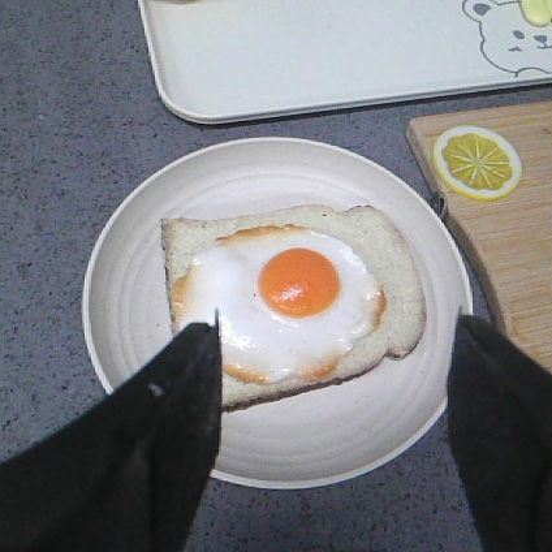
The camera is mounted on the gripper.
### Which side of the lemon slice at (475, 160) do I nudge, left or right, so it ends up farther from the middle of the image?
left

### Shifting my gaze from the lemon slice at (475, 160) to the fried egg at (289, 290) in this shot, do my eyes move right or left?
left

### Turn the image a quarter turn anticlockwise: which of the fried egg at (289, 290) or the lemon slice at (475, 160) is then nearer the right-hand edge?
the fried egg

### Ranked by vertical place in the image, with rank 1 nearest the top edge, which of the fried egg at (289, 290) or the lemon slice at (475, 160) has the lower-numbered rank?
the lemon slice

